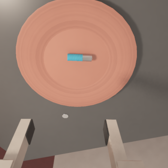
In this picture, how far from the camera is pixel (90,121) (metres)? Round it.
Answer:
~0.43 meters
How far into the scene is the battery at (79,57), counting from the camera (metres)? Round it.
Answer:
~0.28 meters
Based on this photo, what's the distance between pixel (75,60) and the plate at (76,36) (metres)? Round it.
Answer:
~0.05 meters
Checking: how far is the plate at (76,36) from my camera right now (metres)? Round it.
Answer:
~0.26 meters
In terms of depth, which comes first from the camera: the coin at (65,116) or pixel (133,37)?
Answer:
Pixel (133,37)
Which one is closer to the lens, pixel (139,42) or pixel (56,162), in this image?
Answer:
Pixel (139,42)
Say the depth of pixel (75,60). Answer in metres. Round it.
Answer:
~0.28 meters
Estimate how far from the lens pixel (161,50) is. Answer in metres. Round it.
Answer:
~0.29 meters
